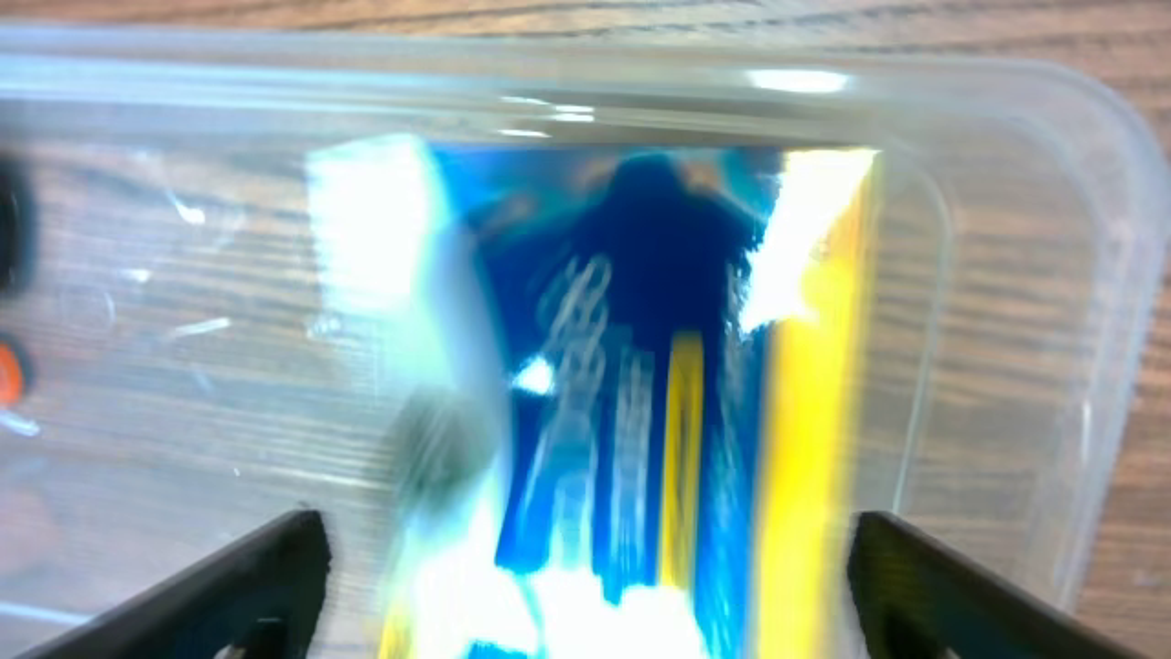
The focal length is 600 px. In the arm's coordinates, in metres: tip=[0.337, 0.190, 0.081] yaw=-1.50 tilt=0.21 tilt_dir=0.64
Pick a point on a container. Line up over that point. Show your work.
Container: pixel (222, 367)
Spot straight below the gripper: (615, 369)
Offset right in the picture ≈ -0.134 m
Offset up in the picture ≈ -0.006 m
Picture right, in the arm's axes = (cos(yaw), sin(yaw)) = (cos(-1.50), sin(-1.50)) = (0.071, -0.997)
Picture up, in the arm's axes = (-sin(yaw), cos(yaw)) = (0.997, 0.071)
Move = offset right × picture right + offset up × picture up = -0.134 × (0.071, -0.997) + (-0.006) × (0.997, 0.071) = (-0.015, 0.133) m
Goal = tip + move = (0.337, 0.190) + (-0.015, 0.133) = (0.322, 0.323) m
Length of the move = √((-0.015)² + 0.133²) = 0.134 m
Lined up before moving (within 0.02 m)? 0.134 ≥ 0.02, so no
